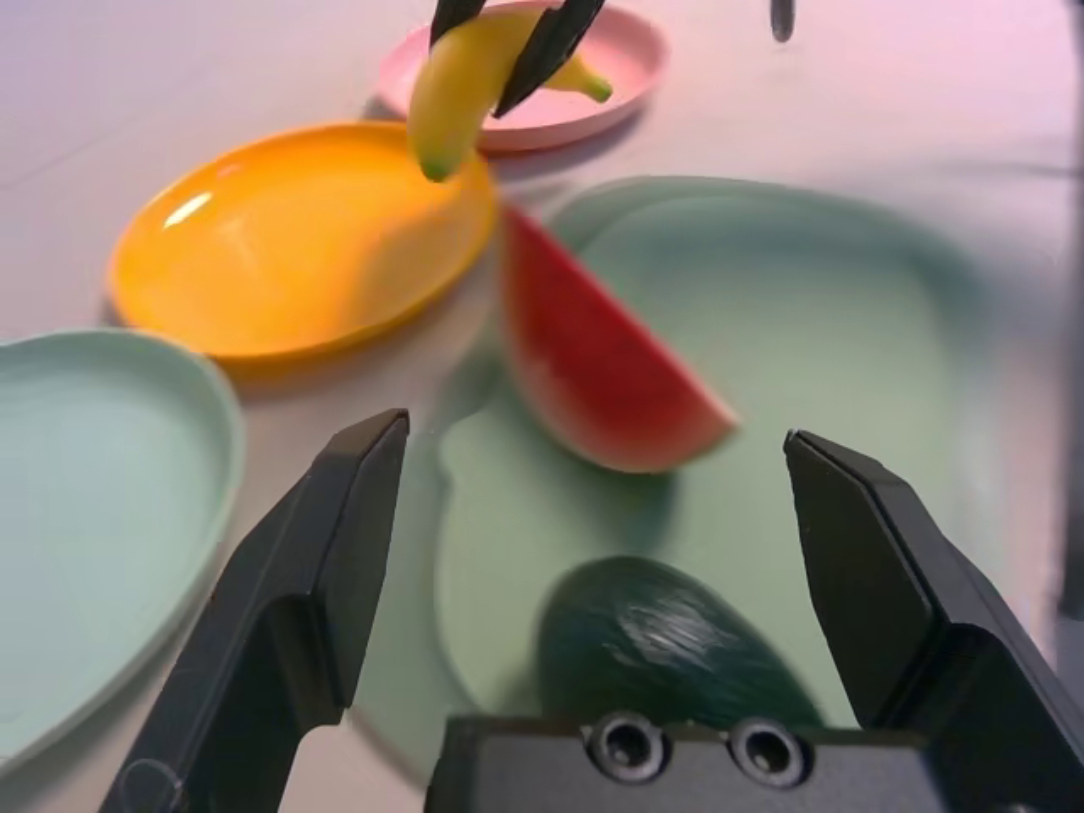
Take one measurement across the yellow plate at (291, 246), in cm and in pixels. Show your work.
Real span ≈ 19.8 cm
Edges: (116, 305), (491, 180)
Span in pixels = √((491 − 116)² + (305 − 180)²) = 395 px
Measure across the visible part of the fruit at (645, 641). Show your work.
Real span ≈ 5.7 cm
Edges: (539, 636), (769, 647)
Span in pixels = √((769 − 539)² + (647 − 636)²) = 230 px
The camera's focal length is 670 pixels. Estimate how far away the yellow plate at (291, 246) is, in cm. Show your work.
Depth = focal length × real span / span in pixels = 670 × 19.8 / 395 = 33.6 cm
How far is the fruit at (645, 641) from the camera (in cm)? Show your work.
Depth = focal length × real span / span in pixels = 670 × 5.7 / 230 = 16.6 cm
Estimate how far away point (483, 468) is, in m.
0.265
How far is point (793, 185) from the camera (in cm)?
36.0
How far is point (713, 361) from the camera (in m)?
0.286
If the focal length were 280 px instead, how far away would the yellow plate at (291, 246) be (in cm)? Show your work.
Depth = focal length × real span / span in pixels = 280 × 19.8 / 395 = 14.0 cm
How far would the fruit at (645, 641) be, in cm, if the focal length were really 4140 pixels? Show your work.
Depth = focal length × real span / span in pixels = 4140 × 5.7 / 230 = 102.6 cm
